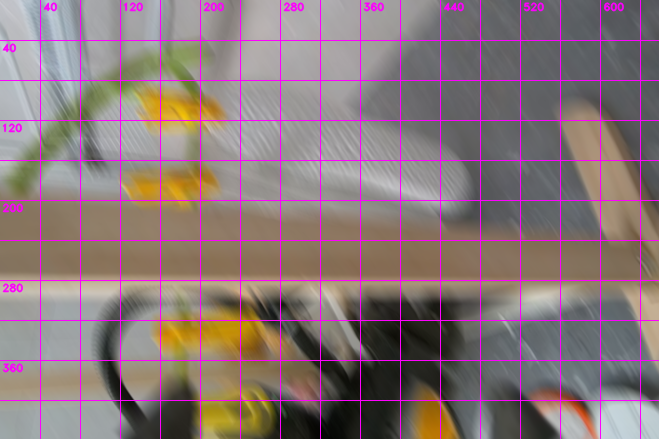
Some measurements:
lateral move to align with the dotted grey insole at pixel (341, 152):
Left by 0.7 centimeters
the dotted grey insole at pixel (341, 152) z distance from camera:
30.7 centimeters
